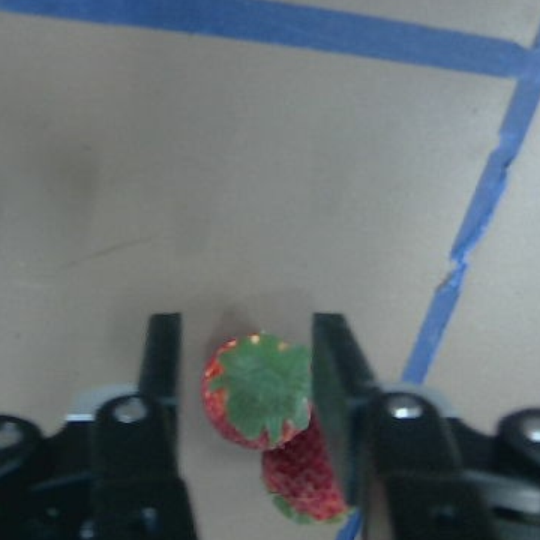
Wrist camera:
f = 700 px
> Determine whether the small red strawberry @ [255, 387] is within 2 inches of the end-effector fingertips. (Y/N)
Y.
